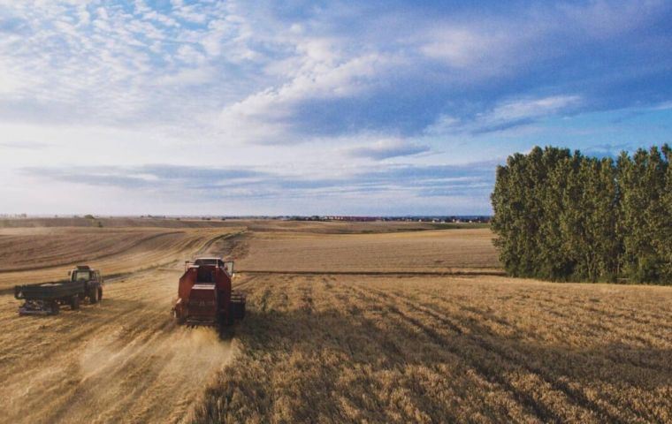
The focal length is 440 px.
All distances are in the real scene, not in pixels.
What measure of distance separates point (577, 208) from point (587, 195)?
1367 millimetres

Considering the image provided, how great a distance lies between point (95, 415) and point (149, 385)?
5.68ft

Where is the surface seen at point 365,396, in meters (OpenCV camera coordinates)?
(0.64, 4.00, 9.56)

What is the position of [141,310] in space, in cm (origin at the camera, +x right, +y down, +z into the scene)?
(-944, 479, 2142)

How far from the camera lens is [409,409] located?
29.1ft

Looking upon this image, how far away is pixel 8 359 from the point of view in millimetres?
13023

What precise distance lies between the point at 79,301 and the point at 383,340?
54.6 feet

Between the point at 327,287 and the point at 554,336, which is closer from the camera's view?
the point at 554,336

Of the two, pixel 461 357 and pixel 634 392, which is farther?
pixel 461 357

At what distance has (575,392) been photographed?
381 inches

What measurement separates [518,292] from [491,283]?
1064 cm

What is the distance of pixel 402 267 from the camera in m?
50.4

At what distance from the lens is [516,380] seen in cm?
1043

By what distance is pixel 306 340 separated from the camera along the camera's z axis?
14.8m

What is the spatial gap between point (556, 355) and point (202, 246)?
67.7m

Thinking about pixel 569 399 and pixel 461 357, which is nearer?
pixel 569 399

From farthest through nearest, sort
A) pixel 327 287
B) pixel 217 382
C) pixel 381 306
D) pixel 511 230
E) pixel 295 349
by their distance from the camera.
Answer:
pixel 511 230, pixel 327 287, pixel 381 306, pixel 295 349, pixel 217 382

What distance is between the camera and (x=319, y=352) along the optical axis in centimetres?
1328

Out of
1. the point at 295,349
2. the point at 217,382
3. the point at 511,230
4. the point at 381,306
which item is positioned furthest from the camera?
the point at 511,230

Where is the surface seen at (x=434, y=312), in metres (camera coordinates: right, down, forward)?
(4.35, 4.42, 19.42)

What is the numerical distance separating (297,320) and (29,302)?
41.5 feet

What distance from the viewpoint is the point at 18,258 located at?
54281 mm

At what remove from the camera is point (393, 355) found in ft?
42.0
